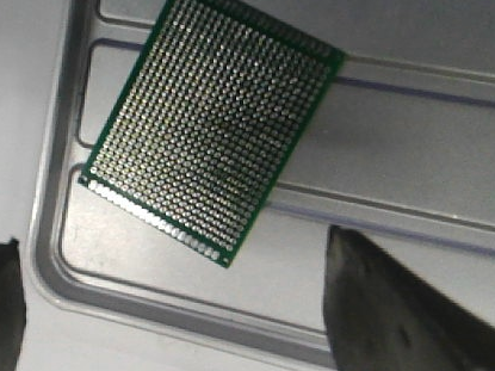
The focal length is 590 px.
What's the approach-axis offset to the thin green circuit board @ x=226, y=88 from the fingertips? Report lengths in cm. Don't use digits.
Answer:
nine centimetres
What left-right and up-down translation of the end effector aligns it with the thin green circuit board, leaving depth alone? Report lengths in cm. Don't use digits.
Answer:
right two centimetres and up one centimetre
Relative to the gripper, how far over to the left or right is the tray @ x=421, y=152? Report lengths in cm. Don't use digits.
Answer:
right eight centimetres
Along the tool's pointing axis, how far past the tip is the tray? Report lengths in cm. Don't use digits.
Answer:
seven centimetres
